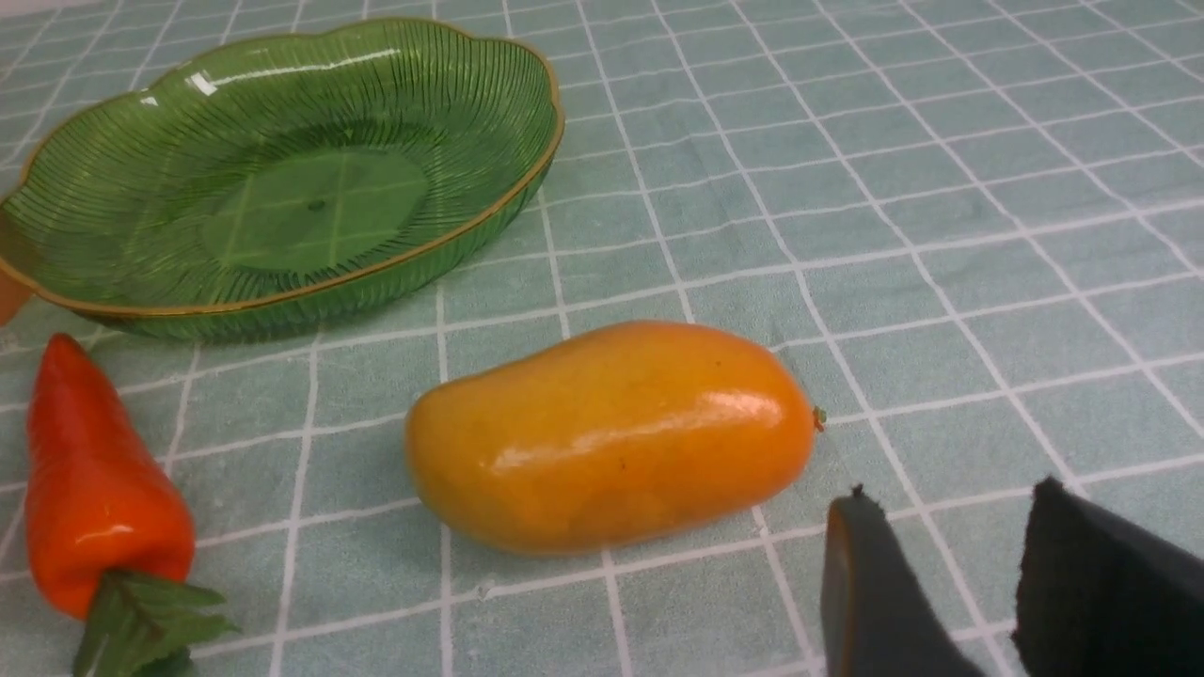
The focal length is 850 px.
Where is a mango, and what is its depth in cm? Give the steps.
Location: (591, 448)
Opposite edges: (423, 502), (794, 379)
Span in the image = √((794 - 423)² + (502 - 379)²) = 391 px
Actual span ≈ 11.1 cm
Distance = focal length × actual span / span in the image = 850 × 11.1 / 391 = 24.1 cm
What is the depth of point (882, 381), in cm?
29.4
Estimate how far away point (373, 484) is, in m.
0.281
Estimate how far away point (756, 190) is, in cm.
39.1
